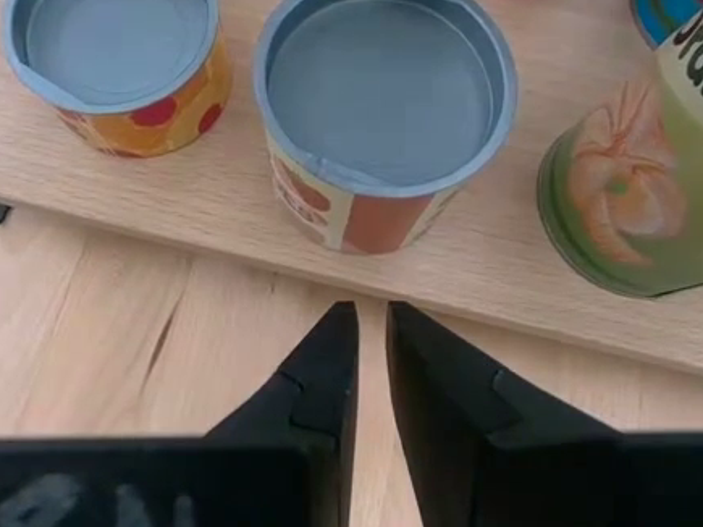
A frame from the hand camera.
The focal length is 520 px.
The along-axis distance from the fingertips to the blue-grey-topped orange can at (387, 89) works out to 4 centimeters.
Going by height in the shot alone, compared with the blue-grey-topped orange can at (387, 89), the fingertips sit lower.
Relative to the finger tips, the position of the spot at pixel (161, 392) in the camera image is lower.
